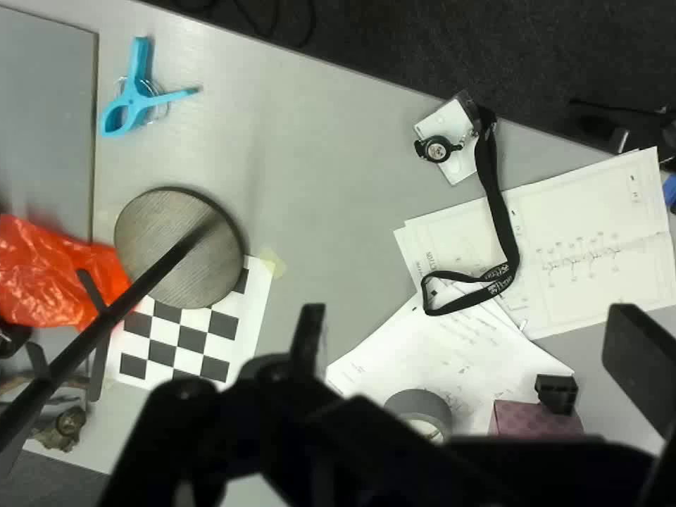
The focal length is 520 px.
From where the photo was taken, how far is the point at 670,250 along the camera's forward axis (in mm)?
586

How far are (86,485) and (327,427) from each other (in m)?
2.05

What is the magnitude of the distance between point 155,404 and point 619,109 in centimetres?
136.1

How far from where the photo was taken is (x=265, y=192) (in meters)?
0.64

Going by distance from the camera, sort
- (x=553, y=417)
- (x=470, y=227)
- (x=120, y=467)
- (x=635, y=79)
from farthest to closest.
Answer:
(x=635, y=79), (x=553, y=417), (x=470, y=227), (x=120, y=467)

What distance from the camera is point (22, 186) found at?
67.9 cm

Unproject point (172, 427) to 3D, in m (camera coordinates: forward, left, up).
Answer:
(0.099, 0.031, -0.033)

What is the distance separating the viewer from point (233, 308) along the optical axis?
716 millimetres

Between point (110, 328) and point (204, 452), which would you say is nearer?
point (204, 452)

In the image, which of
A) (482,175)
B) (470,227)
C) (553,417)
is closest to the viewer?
(482,175)

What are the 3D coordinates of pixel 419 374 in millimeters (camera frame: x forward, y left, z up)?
(713, -113, -169)

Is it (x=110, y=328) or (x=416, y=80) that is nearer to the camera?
(x=110, y=328)

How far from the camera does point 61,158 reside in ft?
2.15

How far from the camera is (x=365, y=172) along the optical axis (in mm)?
612

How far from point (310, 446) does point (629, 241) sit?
0.60m

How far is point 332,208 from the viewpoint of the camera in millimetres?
636

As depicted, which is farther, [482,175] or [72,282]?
[72,282]

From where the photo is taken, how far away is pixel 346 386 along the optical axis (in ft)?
2.44

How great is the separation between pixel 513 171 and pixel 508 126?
52mm

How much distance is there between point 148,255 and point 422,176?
14.30 inches

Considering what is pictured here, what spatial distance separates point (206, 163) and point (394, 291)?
0.934 feet

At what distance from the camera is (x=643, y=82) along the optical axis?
1175 mm

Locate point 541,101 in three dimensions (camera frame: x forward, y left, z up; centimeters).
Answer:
(123.0, -49.2, 37.0)
